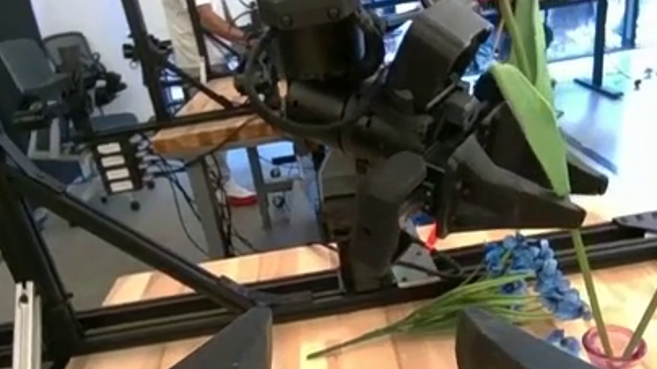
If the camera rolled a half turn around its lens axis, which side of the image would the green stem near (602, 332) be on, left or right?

left

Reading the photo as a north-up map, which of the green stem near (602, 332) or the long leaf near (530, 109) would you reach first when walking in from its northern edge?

the long leaf

